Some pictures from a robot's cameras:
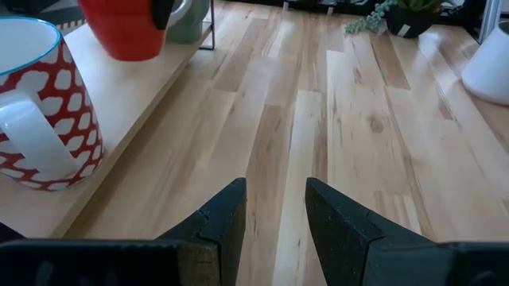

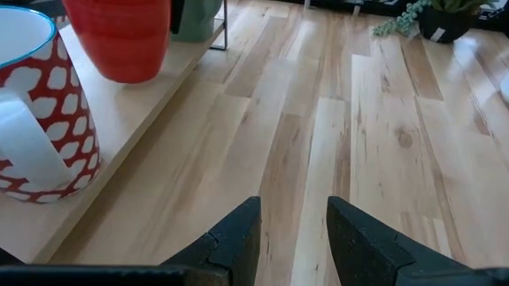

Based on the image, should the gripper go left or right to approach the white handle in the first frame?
left

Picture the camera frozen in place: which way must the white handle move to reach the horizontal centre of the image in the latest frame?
right

